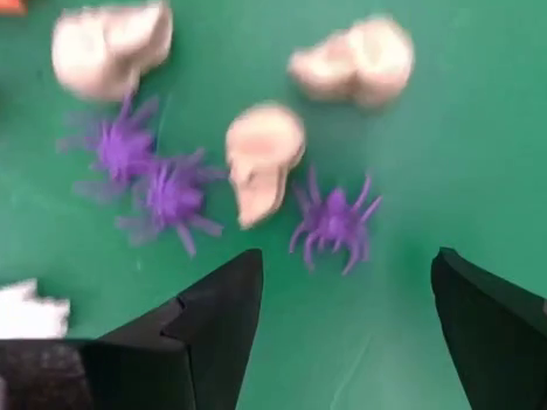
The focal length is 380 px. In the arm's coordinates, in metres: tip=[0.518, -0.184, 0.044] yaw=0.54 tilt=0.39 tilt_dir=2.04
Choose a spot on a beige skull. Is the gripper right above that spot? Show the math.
Beige skull: pixel (263, 157)
Where the gripper would land: (342, 257)
Error right in the picture ≈ -0.025 m
Error up in the picture ≈ 0.032 m
Picture right, in the arm's axes = (cos(yaw), sin(yaw)) = (cos(0.54), sin(0.54)) = (0.858, 0.514)
Picture up, in the arm's axes = (-sin(yaw), cos(yaw)) = (-0.514, 0.858)
Move = error right × picture right + error up × picture up = -0.025 × (0.858, 0.514) + 0.032 × (-0.514, 0.858) = (-0.038, 0.015) m
Goal = tip + move = (0.518, -0.184) + (-0.038, 0.015) = (0.480, -0.169) m
Length of the move = √((-0.038)² + 0.015²) = 0.041 m
Lined up (within 0.02 m)? 0.041 ≥ 0.02, so no
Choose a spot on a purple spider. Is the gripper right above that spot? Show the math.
Purple spider: pixel (336, 221)
Where the gripper would land: (342, 257)
Error right in the picture ≈ -0.002 m
Error up in the picture ≈ 0.012 m
Picture right, in the arm's axes = (cos(yaw), sin(yaw)) = (cos(0.54), sin(0.54)) = (0.858, 0.514)
Picture up, in the arm's axes = (-sin(yaw), cos(yaw)) = (-0.514, 0.858)
Move = error right × picture right + error up × picture up = -0.002 × (0.858, 0.514) + 0.012 × (-0.514, 0.858) = (-0.008, 0.009) m
Goal = tip + move = (0.518, -0.184) + (-0.008, 0.009) = (0.510, -0.175) m
Length of the move = √((-0.008)² + 0.009²) = 0.012 m
Lined up (within 0.02 m)? 0.012 < 0.02, so yes
